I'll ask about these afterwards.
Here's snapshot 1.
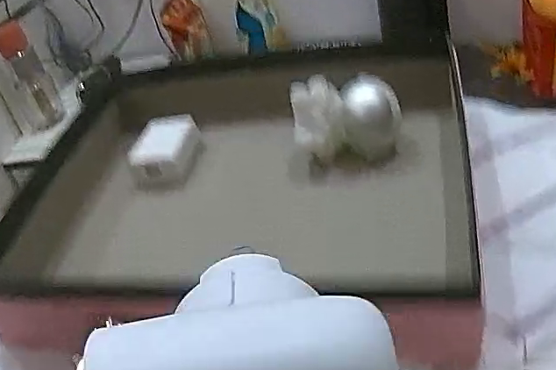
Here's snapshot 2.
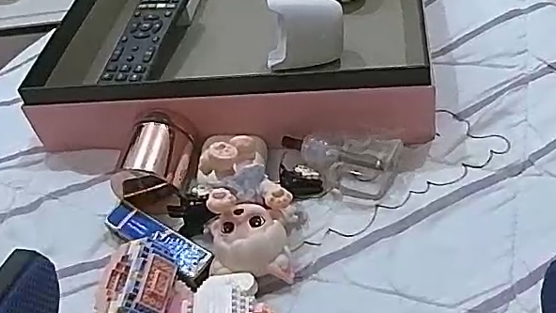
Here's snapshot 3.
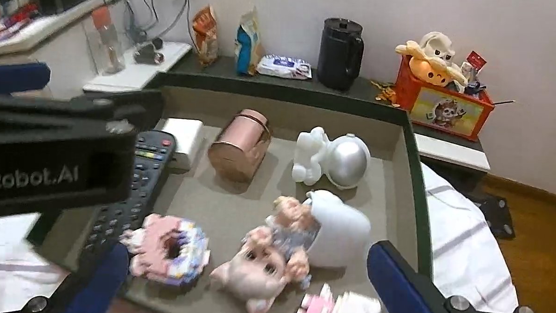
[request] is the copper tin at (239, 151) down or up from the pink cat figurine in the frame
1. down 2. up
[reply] 2
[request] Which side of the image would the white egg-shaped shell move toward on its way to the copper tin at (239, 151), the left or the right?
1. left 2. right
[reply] 1
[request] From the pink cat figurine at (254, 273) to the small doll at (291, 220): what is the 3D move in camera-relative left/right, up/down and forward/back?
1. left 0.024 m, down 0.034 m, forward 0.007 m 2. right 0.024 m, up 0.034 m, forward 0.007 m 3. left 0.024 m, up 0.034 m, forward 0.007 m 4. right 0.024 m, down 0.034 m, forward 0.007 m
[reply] 2
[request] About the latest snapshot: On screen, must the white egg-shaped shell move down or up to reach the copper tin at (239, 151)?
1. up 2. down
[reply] 1
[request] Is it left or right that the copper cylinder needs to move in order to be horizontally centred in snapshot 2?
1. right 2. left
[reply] 1
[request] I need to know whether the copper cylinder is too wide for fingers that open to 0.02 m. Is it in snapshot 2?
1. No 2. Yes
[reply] 2
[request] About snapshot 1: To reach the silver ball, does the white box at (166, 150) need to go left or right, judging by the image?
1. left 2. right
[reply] 2
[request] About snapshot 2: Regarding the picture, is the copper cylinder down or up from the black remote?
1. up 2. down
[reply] 2
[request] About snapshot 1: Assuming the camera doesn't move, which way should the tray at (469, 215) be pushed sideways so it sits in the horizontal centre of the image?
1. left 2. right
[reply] 1
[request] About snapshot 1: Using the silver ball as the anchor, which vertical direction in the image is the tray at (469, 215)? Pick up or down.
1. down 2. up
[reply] 1
